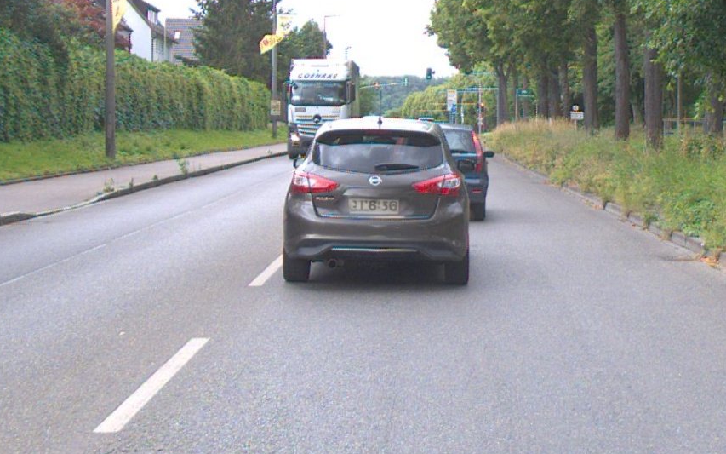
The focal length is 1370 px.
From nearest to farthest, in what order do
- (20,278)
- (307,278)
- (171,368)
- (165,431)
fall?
1. (165,431)
2. (171,368)
3. (307,278)
4. (20,278)

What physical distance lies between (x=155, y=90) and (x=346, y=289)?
45.5 meters

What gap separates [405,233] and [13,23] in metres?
33.1

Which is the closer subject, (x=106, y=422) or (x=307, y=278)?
(x=106, y=422)

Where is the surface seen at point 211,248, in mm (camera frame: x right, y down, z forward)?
(-1834, 242, 17024)

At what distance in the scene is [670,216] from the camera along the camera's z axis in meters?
19.1

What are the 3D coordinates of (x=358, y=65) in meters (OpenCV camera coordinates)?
(-0.20, -7.04, 62.55)

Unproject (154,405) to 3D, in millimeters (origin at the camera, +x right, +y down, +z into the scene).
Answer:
(-1129, 917, 7689)

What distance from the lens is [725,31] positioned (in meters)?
23.3

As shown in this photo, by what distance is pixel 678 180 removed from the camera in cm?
2005

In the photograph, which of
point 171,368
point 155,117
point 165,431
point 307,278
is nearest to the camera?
point 165,431

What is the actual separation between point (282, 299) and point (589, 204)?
15648 millimetres

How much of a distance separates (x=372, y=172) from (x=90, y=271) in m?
3.86

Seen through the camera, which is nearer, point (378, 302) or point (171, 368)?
point (171, 368)

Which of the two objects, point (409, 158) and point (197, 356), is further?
point (409, 158)

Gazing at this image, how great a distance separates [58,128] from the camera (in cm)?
4267

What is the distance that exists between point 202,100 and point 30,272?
5331 centimetres

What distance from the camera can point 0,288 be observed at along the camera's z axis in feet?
43.7

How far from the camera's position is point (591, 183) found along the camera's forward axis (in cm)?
2886

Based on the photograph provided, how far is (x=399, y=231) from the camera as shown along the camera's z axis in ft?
40.3

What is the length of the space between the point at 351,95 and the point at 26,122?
806 inches

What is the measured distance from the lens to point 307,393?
8043 millimetres

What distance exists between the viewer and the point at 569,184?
32810 millimetres
